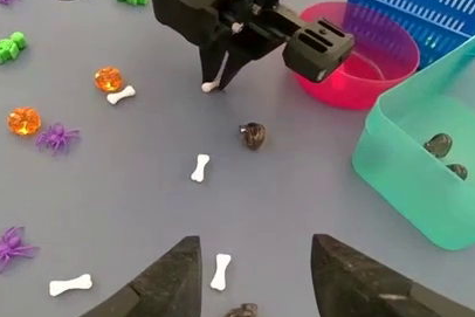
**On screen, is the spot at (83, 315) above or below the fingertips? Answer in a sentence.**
The spot at (83, 315) appears below the fingertips in the 2D image.

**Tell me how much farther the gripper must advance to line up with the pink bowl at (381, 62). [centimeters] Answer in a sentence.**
Counting only the direction the gripper points, the pink bowl is ahead of the jaw tips by 32.2 cm.

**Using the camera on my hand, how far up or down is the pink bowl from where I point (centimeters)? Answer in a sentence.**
In the wrist view, the vertical jog that puts the tool tip in line with the pink bowl is 4.6 cm up.

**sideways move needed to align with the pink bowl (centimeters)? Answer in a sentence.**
The TCP must translate sideways to align with the pink bowl, by 15.9 cm right.

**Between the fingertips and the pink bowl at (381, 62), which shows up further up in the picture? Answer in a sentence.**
In the picture, the pink bowl at (381, 62) appears further up.

